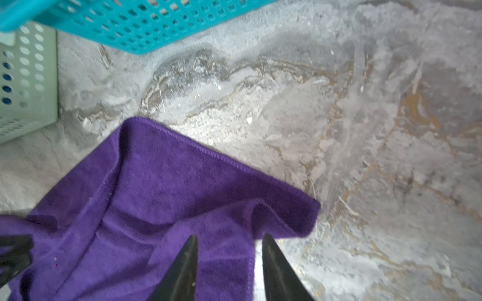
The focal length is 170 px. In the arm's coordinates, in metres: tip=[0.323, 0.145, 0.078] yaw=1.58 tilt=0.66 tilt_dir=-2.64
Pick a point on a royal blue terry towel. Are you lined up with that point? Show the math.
Royal blue terry towel: at (153, 189)
Going straight down, the gripper lands at: (248, 219)
Offset right in the image ≈ -0.111 m
Offset up in the image ≈ 0.017 m
Image right, in the arm's axes = (cos(yaw), sin(yaw)) = (cos(1.58), sin(1.58)) = (-0.009, 1.000)
Image up, in the arm's axes = (-sin(yaw), cos(yaw)) = (-1.000, -0.009)
Move = offset right × image right + offset up × image up = -0.111 × (-0.009, 1.000) + 0.017 × (-1.000, -0.009) = (-0.016, -0.111) m
New position = tip + move = (0.323, 0.145) + (-0.016, -0.111) = (0.307, 0.034) m
Length of the move = √((-0.016)² + (-0.111)²) = 0.112 m
Lined up (within 0.02 m)? 0.112 ≥ 0.02, so no
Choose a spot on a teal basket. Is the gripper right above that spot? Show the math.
Teal basket: at (136, 26)
Going straight down, the gripper lands at: (248, 219)
Offset right in the image ≈ -0.097 m
Offset up in the image ≈ 0.163 m
Image right, in the arm's axes = (cos(yaw), sin(yaw)) = (cos(1.58), sin(1.58)) = (-0.009, 1.000)
Image up, in the arm's axes = (-sin(yaw), cos(yaw)) = (-1.000, -0.009)
Move = offset right × image right + offset up × image up = -0.097 × (-0.009, 1.000) + 0.163 × (-1.000, -0.009) = (-0.162, -0.098) m
New position = tip + move = (0.323, 0.145) + (-0.162, -0.098) = (0.161, 0.047) m
Length of the move = √((-0.162)² + (-0.098)²) = 0.189 m
Lined up (within 0.02 m)? 0.189 ≥ 0.02, so no
